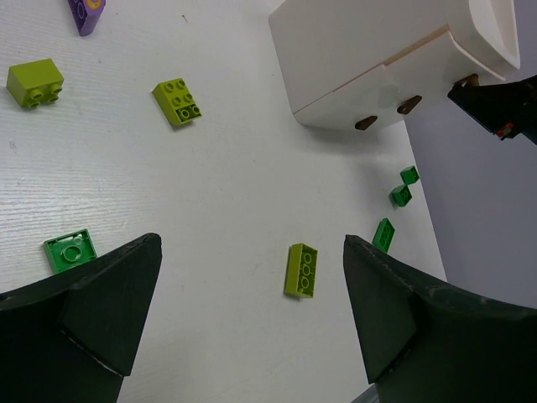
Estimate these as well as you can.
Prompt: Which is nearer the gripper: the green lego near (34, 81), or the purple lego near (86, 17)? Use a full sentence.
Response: Looking at the green lego near (34, 81) and the purple lego near (86, 17), the one closer to the robot's fingers is the green lego.

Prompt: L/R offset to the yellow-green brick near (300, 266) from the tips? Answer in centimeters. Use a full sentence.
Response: Measured sideways from the fingers, the position of the yellow-green brick near (300, 266) is 5.3 cm to the right.

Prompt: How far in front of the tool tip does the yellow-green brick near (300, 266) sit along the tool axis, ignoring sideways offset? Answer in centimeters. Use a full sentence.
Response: Counting only the direction the gripper points, the yellow-green brick near (300, 266) is ahead of the jaw tips by 12.4 cm.

